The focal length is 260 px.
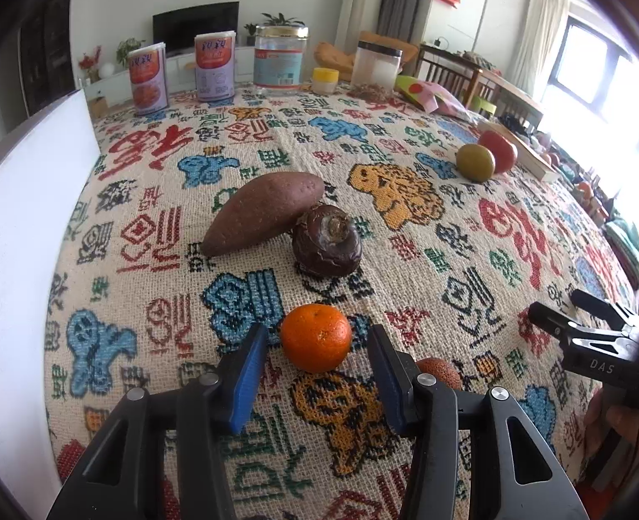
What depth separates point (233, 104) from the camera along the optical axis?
0.32 m

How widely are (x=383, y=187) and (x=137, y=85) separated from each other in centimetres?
40.1

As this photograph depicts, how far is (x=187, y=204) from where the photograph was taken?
7.06 inches

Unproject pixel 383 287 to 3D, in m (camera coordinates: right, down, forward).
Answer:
(0.039, 0.017, 0.155)

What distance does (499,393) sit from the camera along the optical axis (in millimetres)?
62

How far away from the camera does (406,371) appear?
81mm

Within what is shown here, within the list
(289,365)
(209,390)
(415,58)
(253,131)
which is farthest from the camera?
(415,58)

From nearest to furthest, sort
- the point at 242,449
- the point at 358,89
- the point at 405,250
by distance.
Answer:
the point at 242,449 < the point at 405,250 < the point at 358,89

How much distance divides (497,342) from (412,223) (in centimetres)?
11.4

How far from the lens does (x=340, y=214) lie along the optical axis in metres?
0.15

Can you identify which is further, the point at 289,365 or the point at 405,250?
the point at 405,250

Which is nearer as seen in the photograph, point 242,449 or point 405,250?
point 242,449

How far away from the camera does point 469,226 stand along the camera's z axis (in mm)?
212

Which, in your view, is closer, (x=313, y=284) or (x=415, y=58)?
(x=313, y=284)

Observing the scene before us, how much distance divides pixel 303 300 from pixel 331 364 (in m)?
0.04

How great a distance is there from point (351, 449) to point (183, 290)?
0.12 m

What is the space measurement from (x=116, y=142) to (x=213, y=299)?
0.998 ft

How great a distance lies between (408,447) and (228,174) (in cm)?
23.7

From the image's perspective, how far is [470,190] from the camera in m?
0.25

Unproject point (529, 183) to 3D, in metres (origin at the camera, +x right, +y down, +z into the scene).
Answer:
(0.382, -0.141, 0.334)

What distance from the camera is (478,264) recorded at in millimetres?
181

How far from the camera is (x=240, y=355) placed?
89 mm

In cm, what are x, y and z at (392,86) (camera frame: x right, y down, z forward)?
(14.1, -33.3, 39.9)
